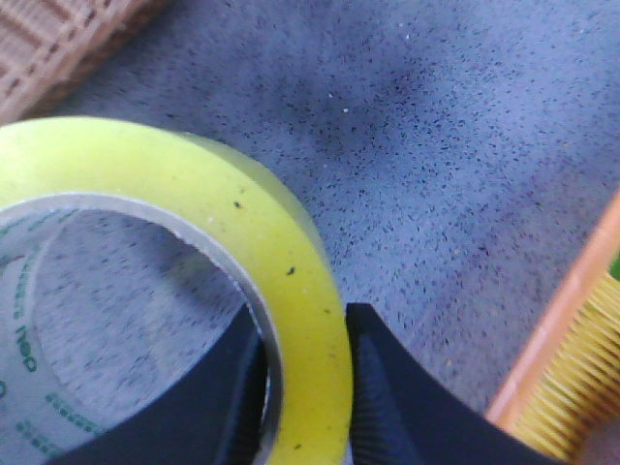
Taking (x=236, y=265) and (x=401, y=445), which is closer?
(x=401, y=445)

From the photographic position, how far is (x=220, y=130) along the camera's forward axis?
248 mm

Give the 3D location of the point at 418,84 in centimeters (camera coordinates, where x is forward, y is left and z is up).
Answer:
(26.2, -5.7, 7.6)

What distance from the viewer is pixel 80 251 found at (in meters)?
0.233

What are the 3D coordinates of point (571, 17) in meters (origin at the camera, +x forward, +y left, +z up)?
(0.273, -0.147, 0.117)

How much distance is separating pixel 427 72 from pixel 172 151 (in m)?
0.210

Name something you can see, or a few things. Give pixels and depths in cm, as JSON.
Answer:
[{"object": "tape", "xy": [194, 213], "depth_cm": 8.8}]

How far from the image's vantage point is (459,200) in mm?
256

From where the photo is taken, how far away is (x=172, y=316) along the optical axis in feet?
0.758

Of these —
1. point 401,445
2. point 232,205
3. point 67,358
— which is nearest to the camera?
point 401,445

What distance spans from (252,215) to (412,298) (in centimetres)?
17.4

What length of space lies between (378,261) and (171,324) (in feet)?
0.353

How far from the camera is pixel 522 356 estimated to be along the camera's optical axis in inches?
7.66

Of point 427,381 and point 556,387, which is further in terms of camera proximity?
point 556,387

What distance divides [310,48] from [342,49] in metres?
0.018

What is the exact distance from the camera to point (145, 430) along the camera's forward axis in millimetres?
63

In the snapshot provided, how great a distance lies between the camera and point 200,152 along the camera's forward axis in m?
0.086

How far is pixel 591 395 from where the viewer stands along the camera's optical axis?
0.767 ft
